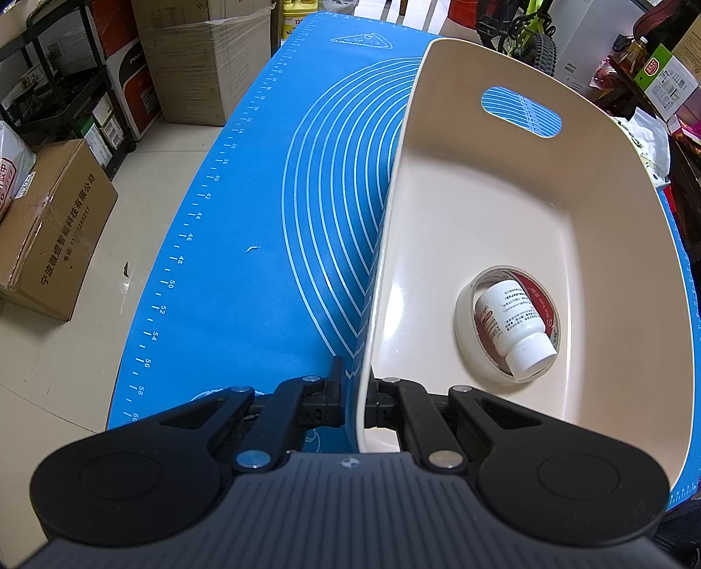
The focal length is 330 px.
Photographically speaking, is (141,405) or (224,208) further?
(224,208)

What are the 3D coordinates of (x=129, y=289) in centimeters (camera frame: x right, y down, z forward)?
(-52.6, 0.7, 64.3)

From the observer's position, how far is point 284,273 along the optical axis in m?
0.22

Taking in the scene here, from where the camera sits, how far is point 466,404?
0.08 m

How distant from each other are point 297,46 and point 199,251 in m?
0.32

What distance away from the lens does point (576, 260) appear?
0.25 m

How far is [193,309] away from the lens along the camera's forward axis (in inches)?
8.07

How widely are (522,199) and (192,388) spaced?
0.32 m

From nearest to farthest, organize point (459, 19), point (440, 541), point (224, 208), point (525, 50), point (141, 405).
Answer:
point (440, 541), point (141, 405), point (224, 208), point (525, 50), point (459, 19)

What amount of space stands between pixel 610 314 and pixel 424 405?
0.22 meters

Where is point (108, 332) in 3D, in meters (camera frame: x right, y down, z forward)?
(-0.561, 0.106, 0.596)

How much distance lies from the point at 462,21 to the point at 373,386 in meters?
2.24

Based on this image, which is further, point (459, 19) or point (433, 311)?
point (459, 19)

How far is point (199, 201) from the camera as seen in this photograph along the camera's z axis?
23.8 cm

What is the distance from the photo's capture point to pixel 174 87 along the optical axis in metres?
0.72

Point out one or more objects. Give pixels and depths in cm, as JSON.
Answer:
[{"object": "beige bin", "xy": [517, 210], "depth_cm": 27.3}, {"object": "blue mat", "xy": [263, 263], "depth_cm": 22.5}, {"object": "handle cutout", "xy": [522, 113], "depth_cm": 35.2}, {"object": "white pill bottle", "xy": [515, 326], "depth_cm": 18.8}]

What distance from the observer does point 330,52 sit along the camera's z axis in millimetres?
344

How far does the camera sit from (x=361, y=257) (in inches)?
9.32
